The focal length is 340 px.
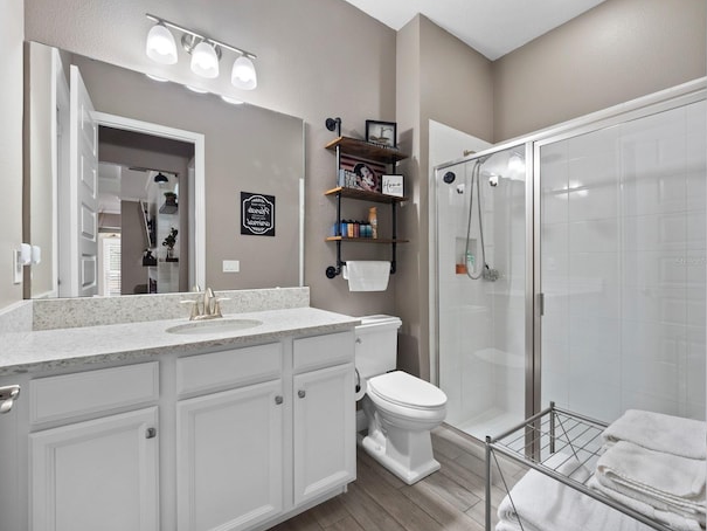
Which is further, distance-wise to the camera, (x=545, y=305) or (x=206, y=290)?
(x=545, y=305)

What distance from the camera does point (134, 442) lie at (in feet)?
3.58

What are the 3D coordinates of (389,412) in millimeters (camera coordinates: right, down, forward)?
(184, 753, 1769)

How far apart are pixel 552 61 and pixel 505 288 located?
174 centimetres

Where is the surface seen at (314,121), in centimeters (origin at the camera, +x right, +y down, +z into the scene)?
(-25, -91, 214)

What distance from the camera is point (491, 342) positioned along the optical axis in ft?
7.82

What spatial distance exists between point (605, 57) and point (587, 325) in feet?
5.81

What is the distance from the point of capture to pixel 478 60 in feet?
9.17

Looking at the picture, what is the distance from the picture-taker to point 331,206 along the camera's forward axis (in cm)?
220

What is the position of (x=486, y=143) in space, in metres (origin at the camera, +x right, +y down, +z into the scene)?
(1.12, -1.03, 2.88)

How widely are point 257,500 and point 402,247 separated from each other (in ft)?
5.65

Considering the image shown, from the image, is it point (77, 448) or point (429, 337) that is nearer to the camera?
point (77, 448)

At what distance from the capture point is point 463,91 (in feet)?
8.70

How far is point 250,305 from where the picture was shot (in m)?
1.86

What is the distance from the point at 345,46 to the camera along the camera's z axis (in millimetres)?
2272

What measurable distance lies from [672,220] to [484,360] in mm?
1305

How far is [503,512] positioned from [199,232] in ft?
5.57

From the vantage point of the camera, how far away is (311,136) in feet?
6.94

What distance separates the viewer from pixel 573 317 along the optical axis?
2.05 meters

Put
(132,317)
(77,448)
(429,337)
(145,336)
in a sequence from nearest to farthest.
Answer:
(77,448) → (145,336) → (132,317) → (429,337)

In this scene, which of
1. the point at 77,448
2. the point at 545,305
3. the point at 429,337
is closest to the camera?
the point at 77,448

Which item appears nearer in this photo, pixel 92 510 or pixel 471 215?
pixel 92 510

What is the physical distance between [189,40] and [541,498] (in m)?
2.42
